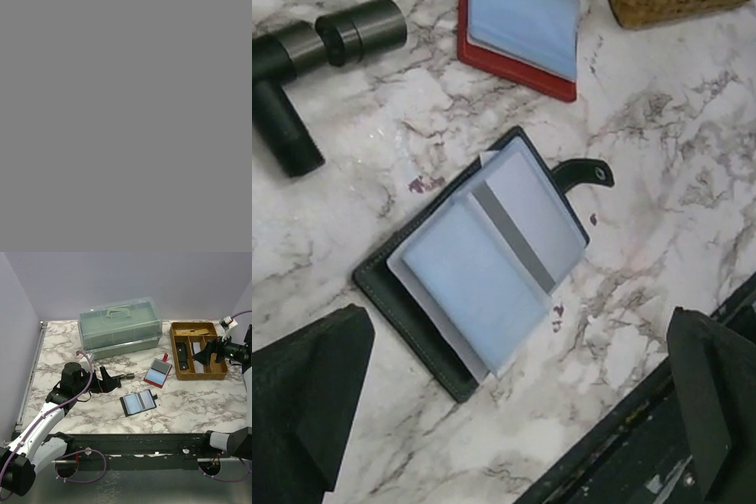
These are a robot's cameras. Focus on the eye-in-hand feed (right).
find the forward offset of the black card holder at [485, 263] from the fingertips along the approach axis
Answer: 0.124 m
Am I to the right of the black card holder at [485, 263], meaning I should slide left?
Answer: yes
